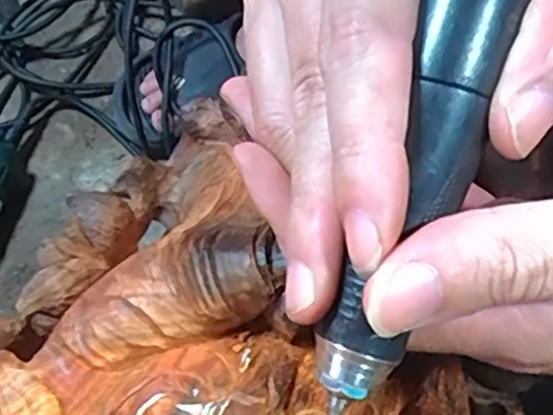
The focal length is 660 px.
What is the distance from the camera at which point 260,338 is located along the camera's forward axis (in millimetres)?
189

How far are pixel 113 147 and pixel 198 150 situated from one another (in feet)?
0.919

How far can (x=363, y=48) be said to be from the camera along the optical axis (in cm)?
13.8

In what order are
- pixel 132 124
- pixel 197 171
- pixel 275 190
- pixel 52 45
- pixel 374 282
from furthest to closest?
pixel 52 45 → pixel 132 124 → pixel 197 171 → pixel 275 190 → pixel 374 282

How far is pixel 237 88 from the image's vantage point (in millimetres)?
191

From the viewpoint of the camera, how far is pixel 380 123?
0.449ft

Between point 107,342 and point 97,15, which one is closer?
point 107,342

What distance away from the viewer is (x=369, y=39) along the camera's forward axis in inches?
5.42

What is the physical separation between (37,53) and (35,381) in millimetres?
526

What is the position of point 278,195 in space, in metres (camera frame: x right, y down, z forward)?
(0.000, -0.003, 0.168)

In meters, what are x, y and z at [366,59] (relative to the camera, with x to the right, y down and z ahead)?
(0.018, -0.030, 0.138)

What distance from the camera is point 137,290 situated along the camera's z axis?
0.182 m

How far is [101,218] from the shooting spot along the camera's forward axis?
0.830 ft

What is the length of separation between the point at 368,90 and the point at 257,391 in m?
0.083

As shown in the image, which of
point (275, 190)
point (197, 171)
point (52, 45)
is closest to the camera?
point (275, 190)

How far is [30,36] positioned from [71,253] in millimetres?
445

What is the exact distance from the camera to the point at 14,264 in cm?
54.0

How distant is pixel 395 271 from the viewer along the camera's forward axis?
0.136 meters

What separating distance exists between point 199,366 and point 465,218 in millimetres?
80

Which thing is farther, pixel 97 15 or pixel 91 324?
pixel 97 15

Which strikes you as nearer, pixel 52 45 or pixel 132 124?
pixel 132 124

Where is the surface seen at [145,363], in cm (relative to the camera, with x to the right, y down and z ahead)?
(-3.7, 4.4, 18.3)

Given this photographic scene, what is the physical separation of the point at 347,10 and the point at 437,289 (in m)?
0.060
